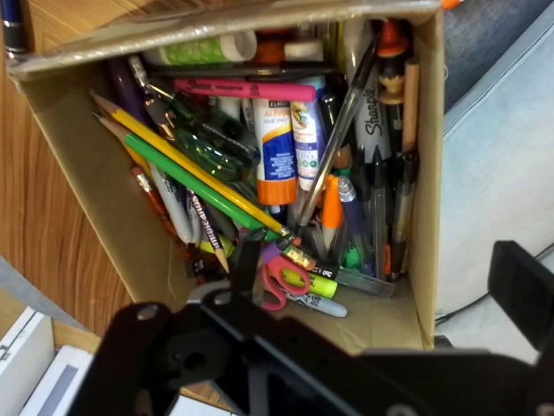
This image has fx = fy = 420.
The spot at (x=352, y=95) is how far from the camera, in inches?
about 9.3 in
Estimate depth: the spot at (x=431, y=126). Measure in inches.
about 8.1 in
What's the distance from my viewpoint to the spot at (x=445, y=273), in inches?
about 29.6 in
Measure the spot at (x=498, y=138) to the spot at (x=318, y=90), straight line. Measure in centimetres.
about 47.5 cm
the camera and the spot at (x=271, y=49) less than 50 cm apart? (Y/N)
Y
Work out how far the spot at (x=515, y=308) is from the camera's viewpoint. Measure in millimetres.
about 138 mm
